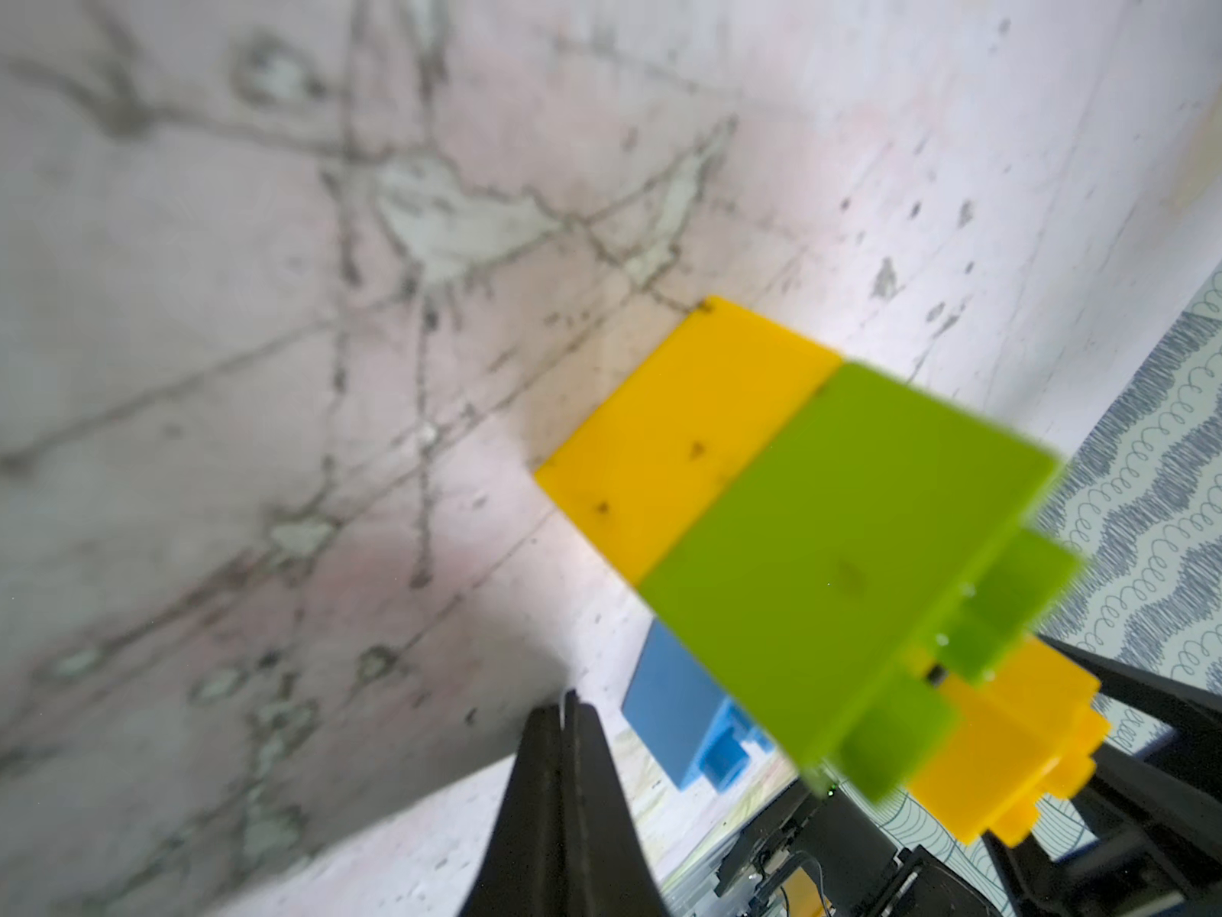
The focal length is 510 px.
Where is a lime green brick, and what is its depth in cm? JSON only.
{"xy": [812, 590], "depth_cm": 4.3}
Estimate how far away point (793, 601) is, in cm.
4.4
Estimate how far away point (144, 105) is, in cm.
2.9
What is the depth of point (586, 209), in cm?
5.0
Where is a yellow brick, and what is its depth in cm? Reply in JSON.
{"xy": [705, 403], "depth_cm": 5.7}
